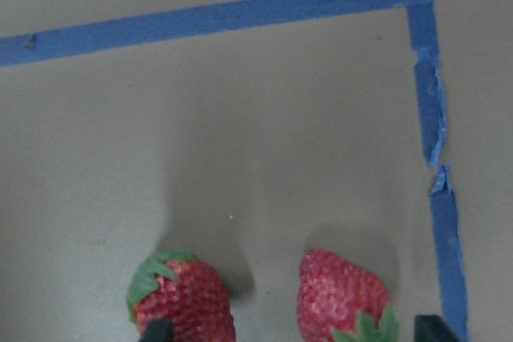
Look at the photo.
how far to the strawberry seen at (175, 287) from the fingertips
Report lengths in cm. Reply in plain English. It's 4.1 cm.
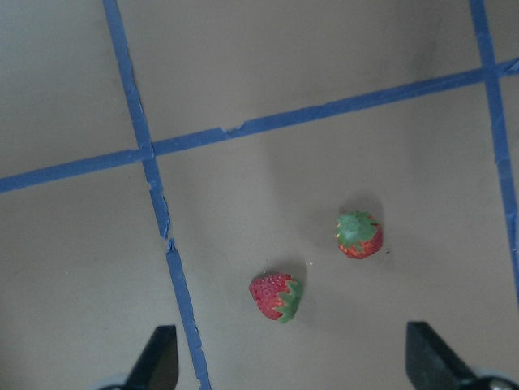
how far to the strawberry seen at (276, 292) from the fingertips
Report lengths in cm. Reply in plain English. It's 8.6 cm.
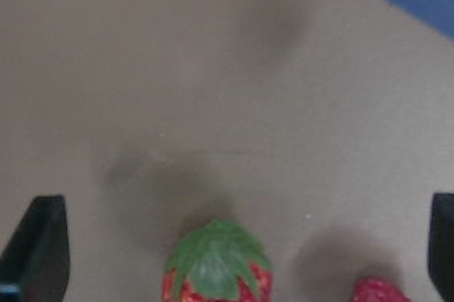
how far to the strawberry seen at (215, 281) from the fingertips
Report lengths in cm. Reply in plain English. It's 1.9 cm.
